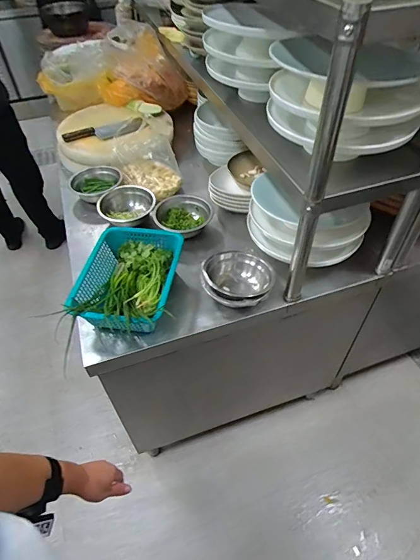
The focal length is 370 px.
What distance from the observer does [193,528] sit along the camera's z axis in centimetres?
129.5

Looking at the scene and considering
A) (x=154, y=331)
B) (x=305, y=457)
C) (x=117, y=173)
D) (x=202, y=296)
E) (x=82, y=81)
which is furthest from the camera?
(x=82, y=81)

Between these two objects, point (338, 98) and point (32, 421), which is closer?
point (338, 98)

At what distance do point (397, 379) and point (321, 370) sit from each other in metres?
0.564

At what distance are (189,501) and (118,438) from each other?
1.223 feet

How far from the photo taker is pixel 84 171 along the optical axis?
4.039ft

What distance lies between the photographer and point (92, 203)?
1186 mm

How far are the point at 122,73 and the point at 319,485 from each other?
5.815 ft

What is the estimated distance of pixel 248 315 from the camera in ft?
3.009

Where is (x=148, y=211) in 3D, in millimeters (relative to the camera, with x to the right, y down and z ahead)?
(-182, -203, 1101)

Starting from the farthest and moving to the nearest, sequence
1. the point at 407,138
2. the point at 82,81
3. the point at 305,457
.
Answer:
the point at 82,81 → the point at 305,457 → the point at 407,138

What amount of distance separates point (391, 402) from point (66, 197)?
4.946 ft

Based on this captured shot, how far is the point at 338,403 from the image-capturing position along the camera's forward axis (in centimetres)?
158.0

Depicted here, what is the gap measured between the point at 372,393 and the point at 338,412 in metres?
0.180

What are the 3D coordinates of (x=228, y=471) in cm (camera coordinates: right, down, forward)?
(7.1, 73.1, 141.7)

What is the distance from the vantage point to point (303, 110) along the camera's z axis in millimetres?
746

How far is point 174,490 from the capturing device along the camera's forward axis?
1.372m

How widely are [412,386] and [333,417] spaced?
0.404 meters

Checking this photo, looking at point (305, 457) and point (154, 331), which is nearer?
point (154, 331)

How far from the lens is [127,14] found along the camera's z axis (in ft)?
5.627

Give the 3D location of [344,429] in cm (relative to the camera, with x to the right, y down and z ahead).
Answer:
(54.5, 60.9, 150.9)

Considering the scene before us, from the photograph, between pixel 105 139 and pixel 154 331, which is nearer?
pixel 154 331

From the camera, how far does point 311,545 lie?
1.258m
